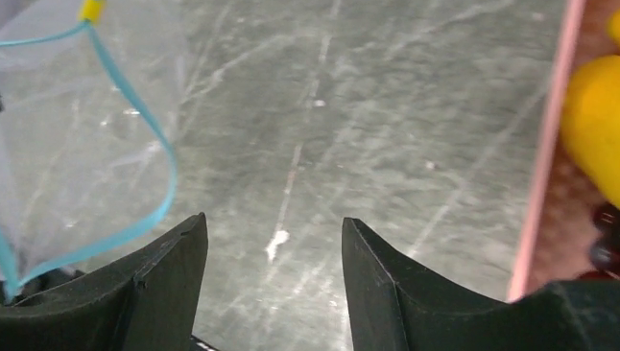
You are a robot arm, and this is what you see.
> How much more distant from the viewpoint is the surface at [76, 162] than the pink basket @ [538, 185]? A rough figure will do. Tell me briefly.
Depth-wise, the surface at [76, 162] exceeds the pink basket @ [538, 185] by 28 cm.
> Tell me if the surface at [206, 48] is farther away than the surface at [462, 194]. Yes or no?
yes
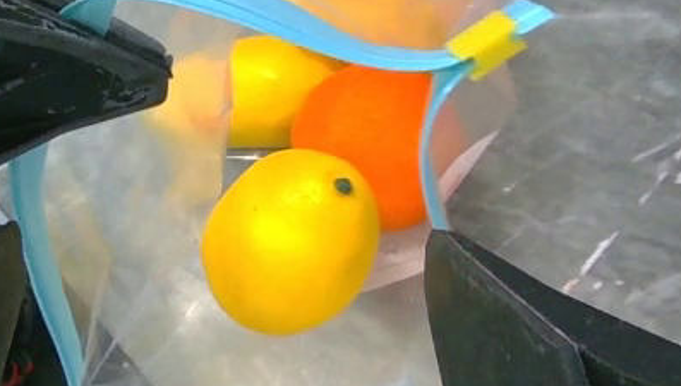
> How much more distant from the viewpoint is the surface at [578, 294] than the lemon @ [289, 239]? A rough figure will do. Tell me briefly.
Depth-wise, the surface at [578, 294] exceeds the lemon @ [289, 239] by 9 cm.
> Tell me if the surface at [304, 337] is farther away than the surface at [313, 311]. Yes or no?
yes
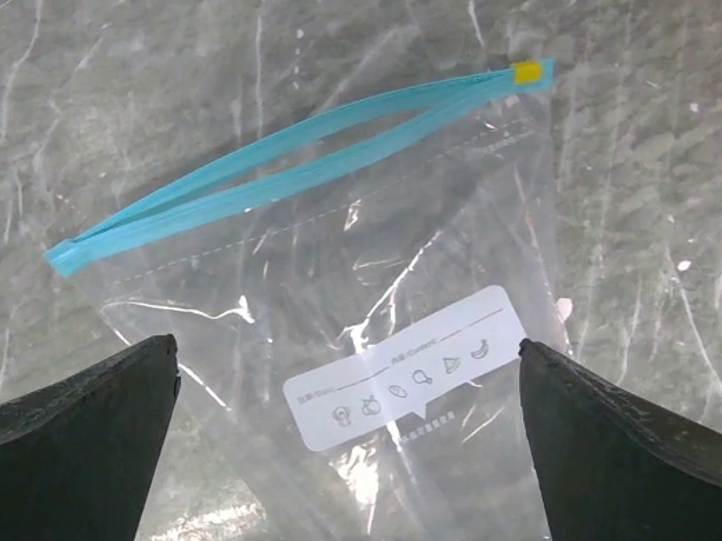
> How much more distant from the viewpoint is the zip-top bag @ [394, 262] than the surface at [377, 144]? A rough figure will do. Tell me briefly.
Depth-wise, the zip-top bag @ [394, 262] exceeds the surface at [377, 144] by 7 cm.
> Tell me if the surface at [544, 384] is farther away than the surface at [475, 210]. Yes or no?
no
